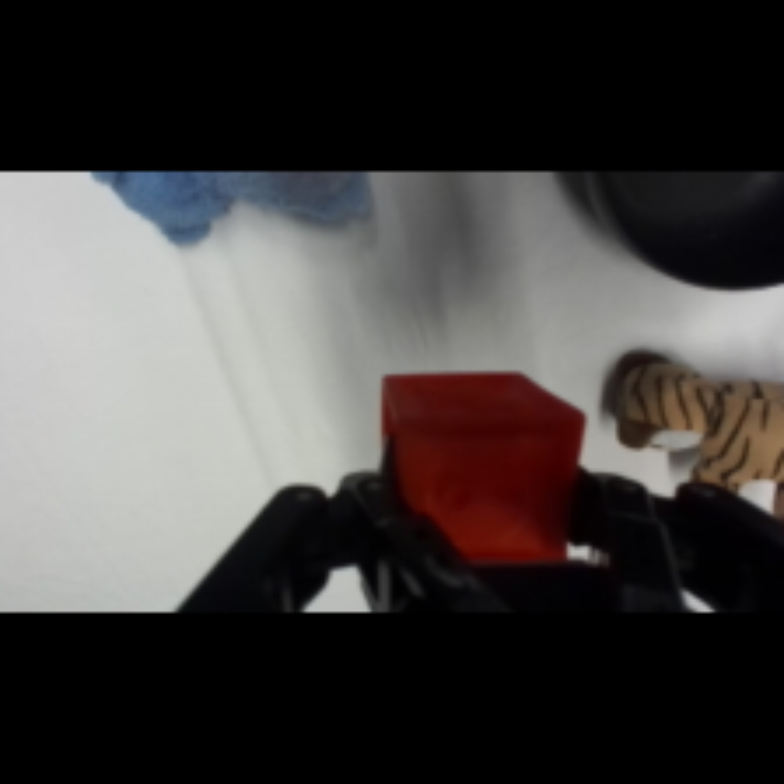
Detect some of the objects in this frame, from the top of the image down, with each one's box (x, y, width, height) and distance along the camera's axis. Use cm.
1. black bowl: [584, 172, 200, 118]; 26.8 cm
2. tiger toy: [616, 354, 168, 140]; 25.2 cm

